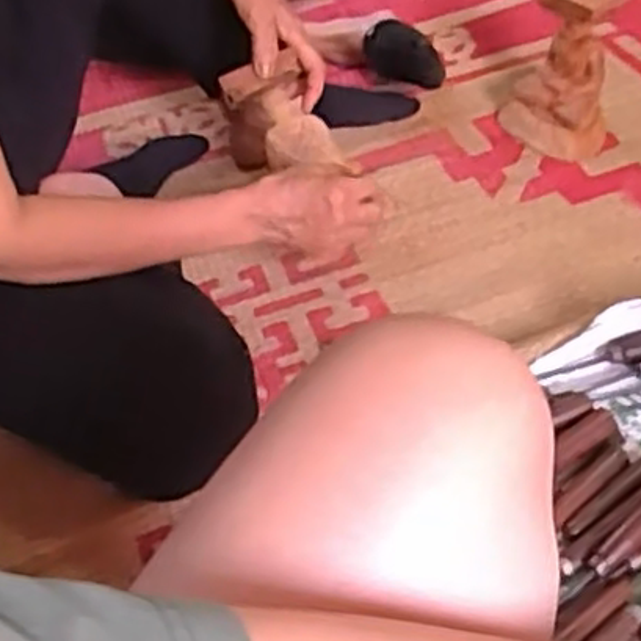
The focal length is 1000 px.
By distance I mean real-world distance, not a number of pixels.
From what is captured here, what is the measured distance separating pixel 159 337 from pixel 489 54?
64.4cm

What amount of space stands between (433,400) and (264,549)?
0.083 metres

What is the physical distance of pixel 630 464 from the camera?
0.785 m

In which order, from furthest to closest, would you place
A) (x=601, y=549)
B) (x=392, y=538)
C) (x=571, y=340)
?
1. (x=571, y=340)
2. (x=601, y=549)
3. (x=392, y=538)

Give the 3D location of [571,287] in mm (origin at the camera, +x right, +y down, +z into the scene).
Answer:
(235, -32, 936)

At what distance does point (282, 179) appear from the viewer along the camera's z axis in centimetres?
87.6

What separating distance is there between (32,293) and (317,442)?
1.648 feet

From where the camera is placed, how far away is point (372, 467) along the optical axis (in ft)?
1.207

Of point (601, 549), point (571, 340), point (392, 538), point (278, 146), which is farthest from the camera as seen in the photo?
point (278, 146)

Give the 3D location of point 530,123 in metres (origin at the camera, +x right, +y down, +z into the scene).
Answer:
(0.236, -0.223, 1.113)

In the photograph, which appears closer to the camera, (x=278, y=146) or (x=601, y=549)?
(x=601, y=549)

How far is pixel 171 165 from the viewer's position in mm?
1127

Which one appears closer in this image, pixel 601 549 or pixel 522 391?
pixel 522 391

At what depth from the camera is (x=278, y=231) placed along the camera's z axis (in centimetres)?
88.6

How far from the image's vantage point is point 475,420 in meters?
0.375

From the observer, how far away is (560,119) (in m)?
1.084

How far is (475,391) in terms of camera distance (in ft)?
1.248

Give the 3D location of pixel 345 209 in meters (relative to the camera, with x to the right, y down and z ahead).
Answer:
(0.023, -0.100, 0.889)

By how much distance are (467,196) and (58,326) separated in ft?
1.518

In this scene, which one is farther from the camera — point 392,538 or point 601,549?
point 601,549

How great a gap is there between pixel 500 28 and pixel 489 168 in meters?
0.271

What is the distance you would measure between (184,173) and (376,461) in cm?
80.5

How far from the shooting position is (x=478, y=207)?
3.425 feet
